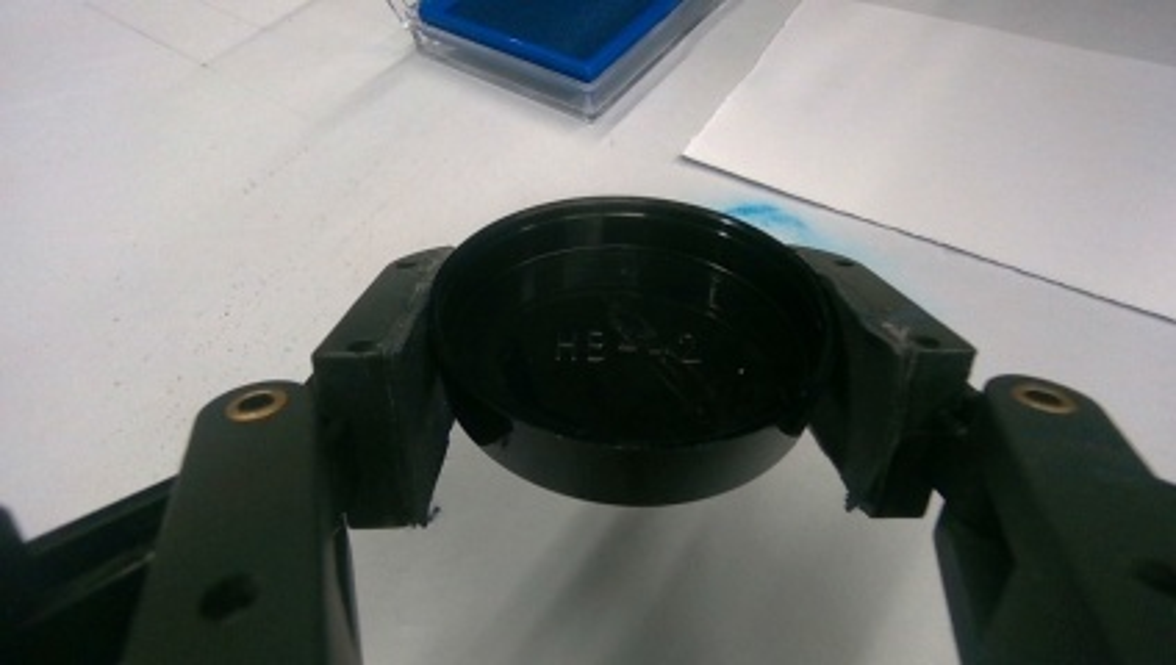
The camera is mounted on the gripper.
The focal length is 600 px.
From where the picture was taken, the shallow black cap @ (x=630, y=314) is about 104 millimetres away.
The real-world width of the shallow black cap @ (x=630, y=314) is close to 55 millimetres.
